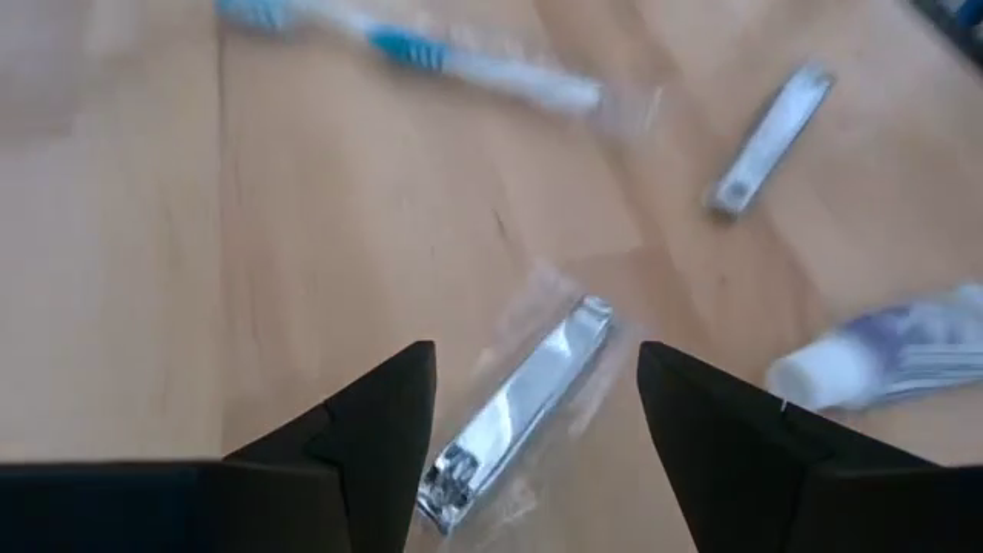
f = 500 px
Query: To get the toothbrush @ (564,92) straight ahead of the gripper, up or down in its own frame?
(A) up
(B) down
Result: (A)
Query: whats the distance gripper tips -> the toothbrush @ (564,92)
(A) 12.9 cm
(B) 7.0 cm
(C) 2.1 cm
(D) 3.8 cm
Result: (A)
